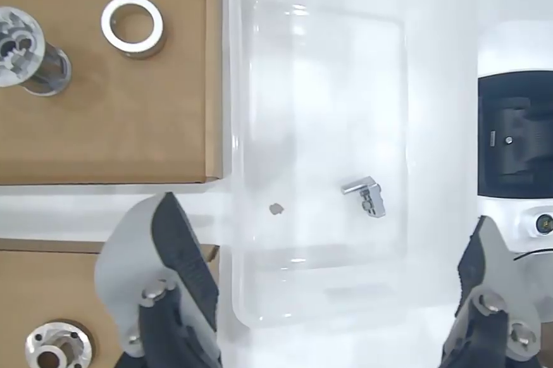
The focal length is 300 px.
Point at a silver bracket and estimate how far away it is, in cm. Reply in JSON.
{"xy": [368, 187], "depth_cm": 31.5}
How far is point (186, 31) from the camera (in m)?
0.28
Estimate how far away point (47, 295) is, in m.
0.26
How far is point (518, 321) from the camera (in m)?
0.08
